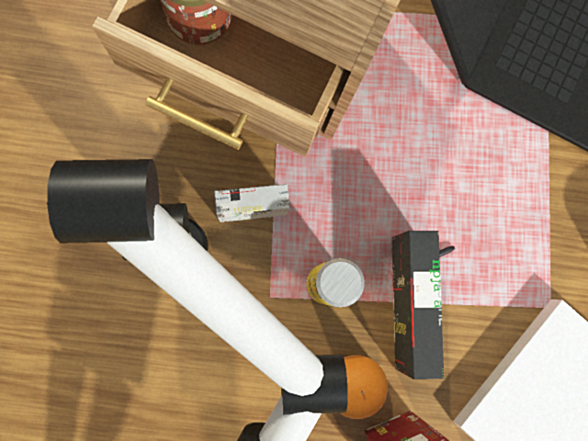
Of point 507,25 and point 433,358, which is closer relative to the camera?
point 433,358

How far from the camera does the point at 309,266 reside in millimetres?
782

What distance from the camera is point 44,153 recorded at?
778 millimetres

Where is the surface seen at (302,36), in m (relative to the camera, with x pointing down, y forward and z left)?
(-0.171, 0.555, -0.008)

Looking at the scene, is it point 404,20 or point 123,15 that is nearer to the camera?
point 123,15

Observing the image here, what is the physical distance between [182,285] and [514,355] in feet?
1.680

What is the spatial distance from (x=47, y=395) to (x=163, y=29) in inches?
18.38

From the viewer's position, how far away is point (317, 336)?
77.4 centimetres

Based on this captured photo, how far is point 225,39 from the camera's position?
0.671 metres

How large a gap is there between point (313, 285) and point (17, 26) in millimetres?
526

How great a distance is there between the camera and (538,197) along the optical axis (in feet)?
2.670

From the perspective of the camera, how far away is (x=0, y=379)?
74.2 centimetres

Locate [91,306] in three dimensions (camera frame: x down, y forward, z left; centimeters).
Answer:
(10.9, 76.0, 25.8)

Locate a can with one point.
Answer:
(335, 283)

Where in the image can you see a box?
(252, 202)

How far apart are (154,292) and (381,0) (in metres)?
0.447

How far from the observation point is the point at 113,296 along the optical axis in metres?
0.763

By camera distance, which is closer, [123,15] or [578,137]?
[123,15]

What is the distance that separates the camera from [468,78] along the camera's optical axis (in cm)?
80.8
